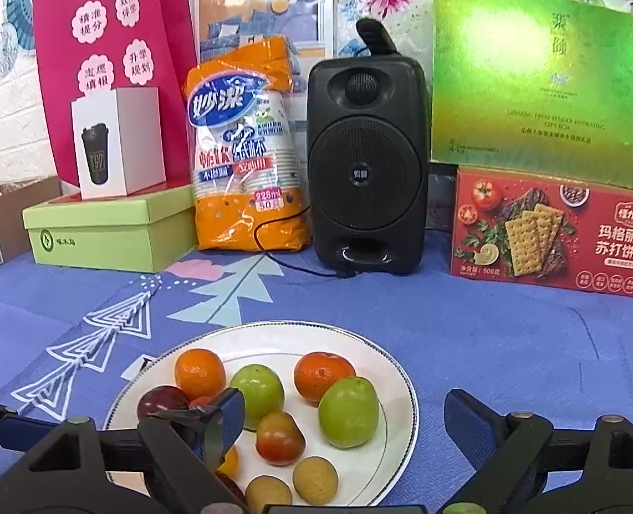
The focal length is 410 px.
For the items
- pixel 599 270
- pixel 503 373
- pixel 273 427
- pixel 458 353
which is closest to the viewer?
pixel 273 427

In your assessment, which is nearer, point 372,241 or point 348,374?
point 348,374

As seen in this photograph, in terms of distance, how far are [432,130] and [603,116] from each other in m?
0.192

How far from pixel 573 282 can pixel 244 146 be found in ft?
1.305

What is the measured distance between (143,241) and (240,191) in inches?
5.16

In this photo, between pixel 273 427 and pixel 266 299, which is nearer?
pixel 273 427

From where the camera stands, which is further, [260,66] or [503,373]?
[260,66]

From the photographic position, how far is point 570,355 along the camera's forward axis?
11.07 inches

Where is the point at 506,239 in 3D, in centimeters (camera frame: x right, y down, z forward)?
(18.6, -2.0, 37.6)

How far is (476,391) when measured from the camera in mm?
265

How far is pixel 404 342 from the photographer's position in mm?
324

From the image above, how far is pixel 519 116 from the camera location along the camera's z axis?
0.377 metres

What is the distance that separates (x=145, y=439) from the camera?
7.6 cm

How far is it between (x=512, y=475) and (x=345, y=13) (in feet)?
1.714

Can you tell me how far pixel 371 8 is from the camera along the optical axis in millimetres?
439

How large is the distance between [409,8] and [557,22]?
178 millimetres

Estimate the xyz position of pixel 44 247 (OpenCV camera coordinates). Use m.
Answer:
(-0.416, -0.024, 0.532)

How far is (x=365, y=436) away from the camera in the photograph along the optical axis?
219 mm

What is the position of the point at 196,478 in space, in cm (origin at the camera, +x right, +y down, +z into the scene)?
(-2.2, 3.9, 6.4)

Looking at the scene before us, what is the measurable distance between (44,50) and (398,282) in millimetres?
655

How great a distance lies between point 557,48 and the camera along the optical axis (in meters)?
0.338

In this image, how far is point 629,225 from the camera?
326 millimetres

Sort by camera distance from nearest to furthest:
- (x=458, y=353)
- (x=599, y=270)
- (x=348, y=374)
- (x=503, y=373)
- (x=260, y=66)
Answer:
(x=348, y=374) < (x=503, y=373) < (x=458, y=353) < (x=599, y=270) < (x=260, y=66)
